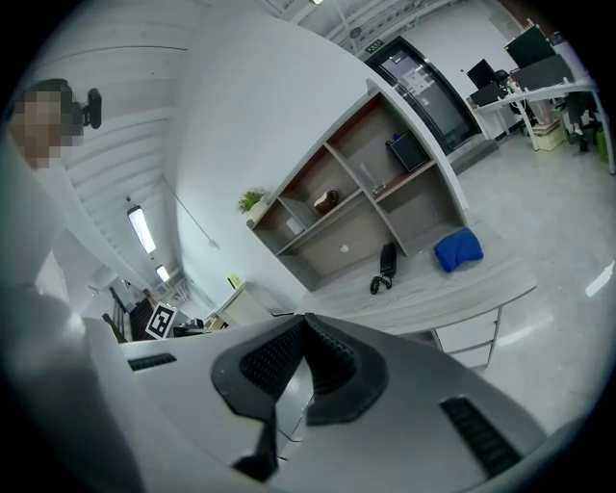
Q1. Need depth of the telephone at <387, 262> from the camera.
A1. Roughly 51.7 centimetres.

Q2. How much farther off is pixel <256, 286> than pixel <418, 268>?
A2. Roughly 116.9 centimetres.

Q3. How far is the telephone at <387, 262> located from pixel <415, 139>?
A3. Roughly 44.6 centimetres.

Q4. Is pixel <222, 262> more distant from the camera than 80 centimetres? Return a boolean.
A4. True

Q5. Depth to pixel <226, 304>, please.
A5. Roughly 118.8 centimetres.

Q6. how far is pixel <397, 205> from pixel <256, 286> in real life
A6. Roughly 158.7 centimetres.

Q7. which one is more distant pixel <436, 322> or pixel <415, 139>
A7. Pixel <415, 139>.

